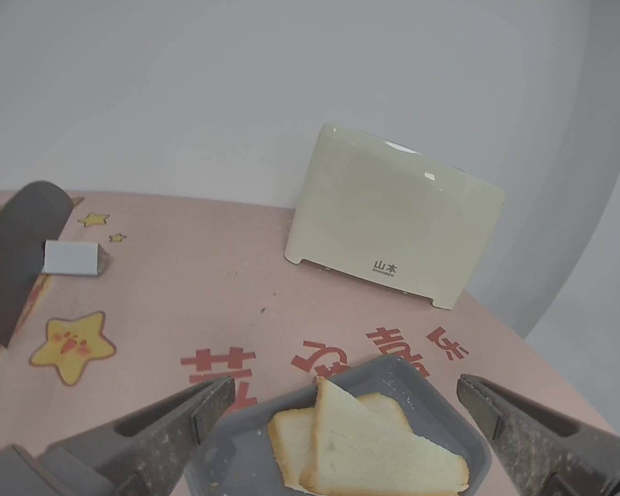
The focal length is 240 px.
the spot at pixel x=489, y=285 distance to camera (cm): 100.8
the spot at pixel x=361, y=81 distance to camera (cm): 39.1
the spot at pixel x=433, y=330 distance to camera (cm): 22.9
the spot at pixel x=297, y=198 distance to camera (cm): 46.5
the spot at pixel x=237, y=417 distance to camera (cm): 10.5
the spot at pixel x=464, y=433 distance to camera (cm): 11.2
